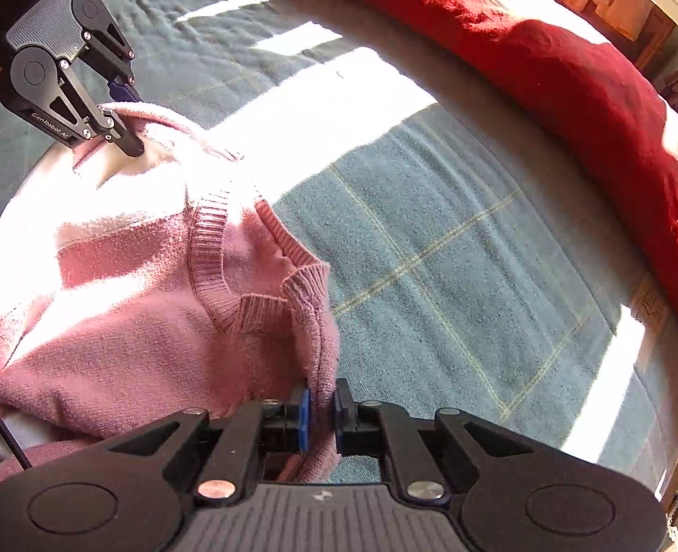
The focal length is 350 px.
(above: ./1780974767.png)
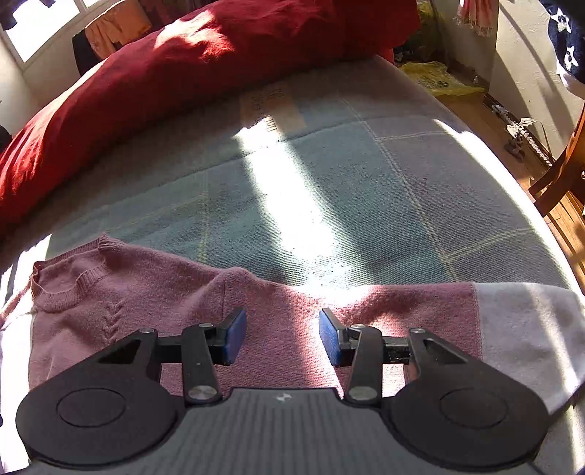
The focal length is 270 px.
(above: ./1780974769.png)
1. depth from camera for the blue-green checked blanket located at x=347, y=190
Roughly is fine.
Approx. 231 millimetres.
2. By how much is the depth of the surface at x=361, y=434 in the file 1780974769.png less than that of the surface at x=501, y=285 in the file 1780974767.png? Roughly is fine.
271 millimetres.
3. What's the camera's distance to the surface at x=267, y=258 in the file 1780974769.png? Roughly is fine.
Approx. 214 millimetres.
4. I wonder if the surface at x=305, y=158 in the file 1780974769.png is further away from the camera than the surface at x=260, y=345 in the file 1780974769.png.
Yes.
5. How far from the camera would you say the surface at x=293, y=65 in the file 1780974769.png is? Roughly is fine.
Approx. 349 millimetres.
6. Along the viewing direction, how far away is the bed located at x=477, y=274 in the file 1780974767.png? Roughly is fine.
Approx. 315 millimetres.
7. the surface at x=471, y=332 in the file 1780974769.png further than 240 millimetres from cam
No.
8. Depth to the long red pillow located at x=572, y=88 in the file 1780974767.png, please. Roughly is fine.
Approx. 354 millimetres.
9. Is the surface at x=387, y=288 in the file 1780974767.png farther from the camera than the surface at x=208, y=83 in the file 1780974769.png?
No.
